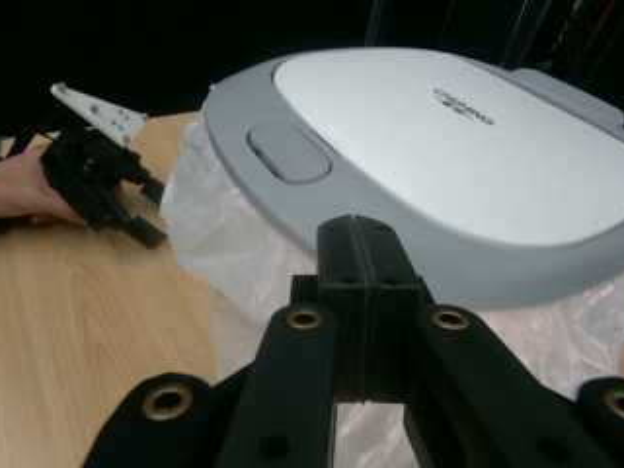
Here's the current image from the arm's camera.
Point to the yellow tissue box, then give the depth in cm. not visible
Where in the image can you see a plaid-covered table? not in the image
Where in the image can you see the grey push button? (287, 151)
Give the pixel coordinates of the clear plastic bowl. clear plastic bowl not visible
